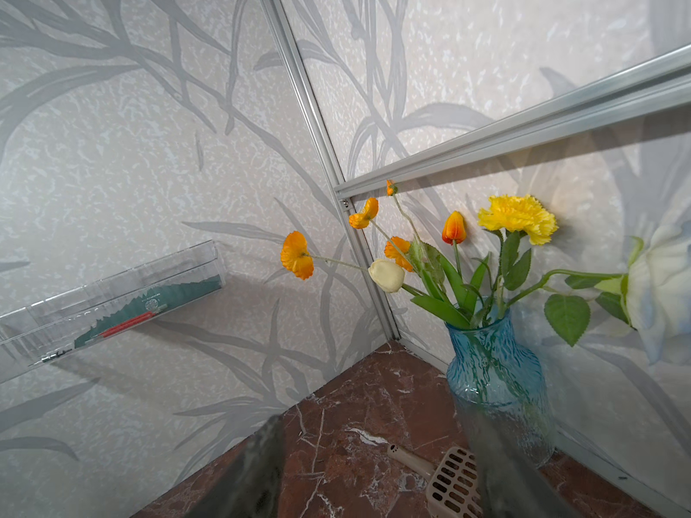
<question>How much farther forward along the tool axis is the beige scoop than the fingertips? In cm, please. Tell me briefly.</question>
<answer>Around 14.4 cm to go.</answer>
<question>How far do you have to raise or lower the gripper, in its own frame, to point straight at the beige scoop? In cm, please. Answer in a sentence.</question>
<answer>Move 31.6 cm down.</answer>
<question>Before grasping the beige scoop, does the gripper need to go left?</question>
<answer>No</answer>
